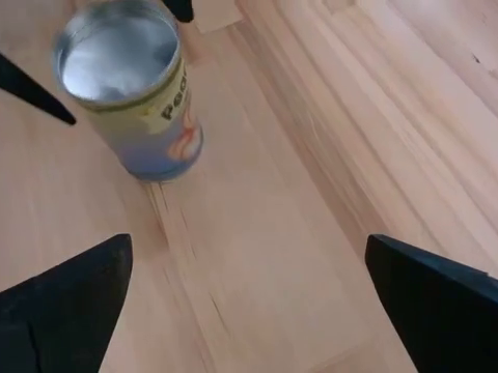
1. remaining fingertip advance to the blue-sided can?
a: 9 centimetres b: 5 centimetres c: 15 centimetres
a
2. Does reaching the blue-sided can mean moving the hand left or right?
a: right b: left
b
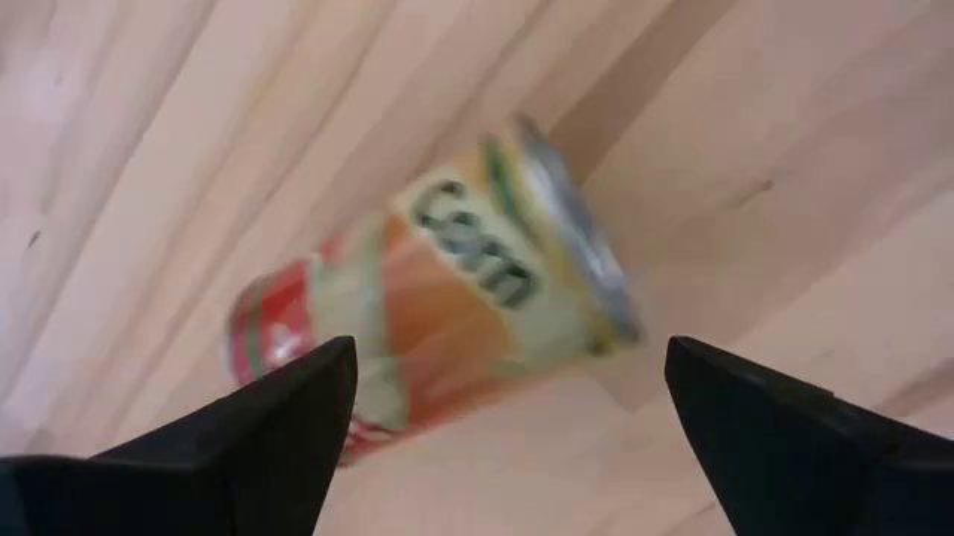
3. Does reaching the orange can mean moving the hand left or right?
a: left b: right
a
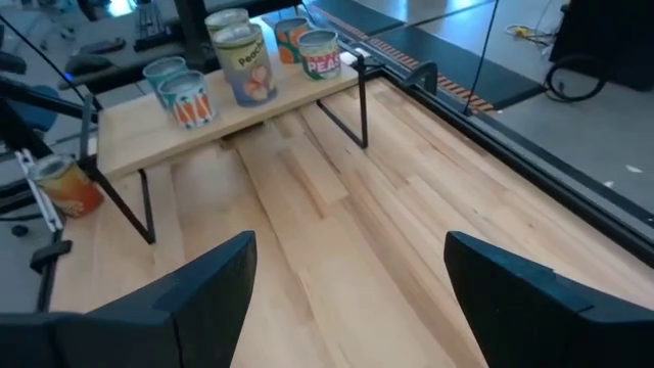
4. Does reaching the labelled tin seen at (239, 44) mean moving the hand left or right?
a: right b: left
b
